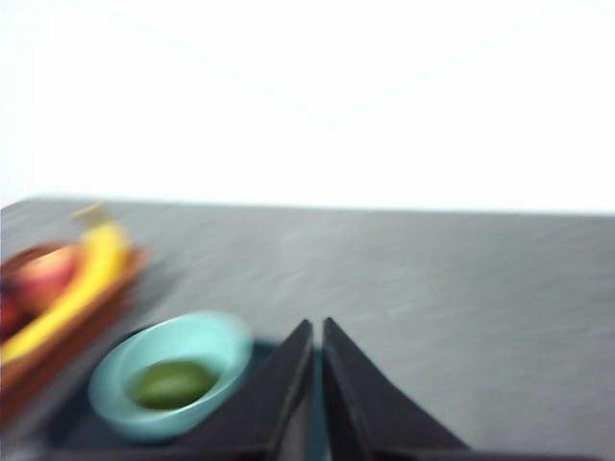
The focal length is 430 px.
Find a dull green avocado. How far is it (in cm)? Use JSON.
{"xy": [167, 384], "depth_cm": 36.9}
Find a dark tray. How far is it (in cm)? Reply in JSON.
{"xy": [75, 427], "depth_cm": 39.8}
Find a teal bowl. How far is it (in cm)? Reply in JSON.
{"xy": [209, 338], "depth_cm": 42.9}
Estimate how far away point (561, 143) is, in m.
0.628
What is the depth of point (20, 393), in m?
0.413
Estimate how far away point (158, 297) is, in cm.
57.3
